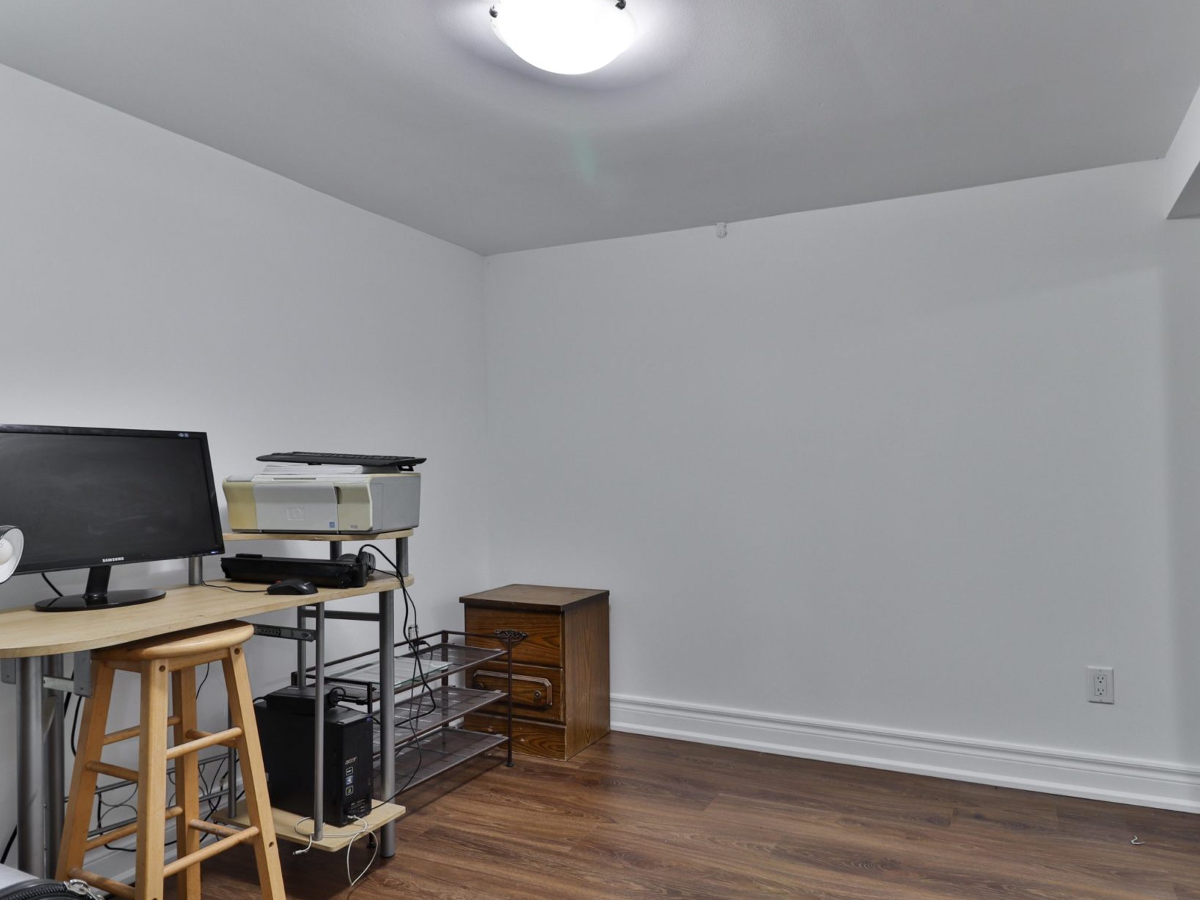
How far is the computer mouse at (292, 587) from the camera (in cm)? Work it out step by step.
Opposite edges: (266, 589), (318, 589)
Physical span: about 13.6 cm
Span in pixels = 318 - 266 = 52 px
Focal length: about 820 px
Distance = focal length * physical span / span in pixels = 820 * 13.6 / 52 = 214.5 cm
